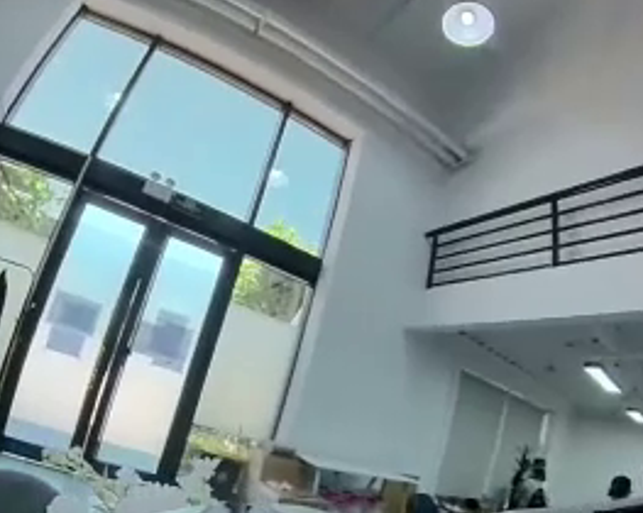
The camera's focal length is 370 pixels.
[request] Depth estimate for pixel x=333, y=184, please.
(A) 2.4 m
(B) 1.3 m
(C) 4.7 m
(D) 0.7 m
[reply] (C) 4.7 m
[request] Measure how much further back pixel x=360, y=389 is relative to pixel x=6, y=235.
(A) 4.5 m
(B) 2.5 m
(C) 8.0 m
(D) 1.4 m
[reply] (D) 1.4 m
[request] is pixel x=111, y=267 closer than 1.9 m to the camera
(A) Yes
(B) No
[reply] (B) No
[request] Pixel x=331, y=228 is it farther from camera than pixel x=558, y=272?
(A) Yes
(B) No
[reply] (A) Yes
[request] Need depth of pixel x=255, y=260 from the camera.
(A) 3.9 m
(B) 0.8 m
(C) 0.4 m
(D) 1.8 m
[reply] (A) 3.9 m
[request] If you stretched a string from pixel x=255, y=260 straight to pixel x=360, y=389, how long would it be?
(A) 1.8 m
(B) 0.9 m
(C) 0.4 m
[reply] (A) 1.8 m
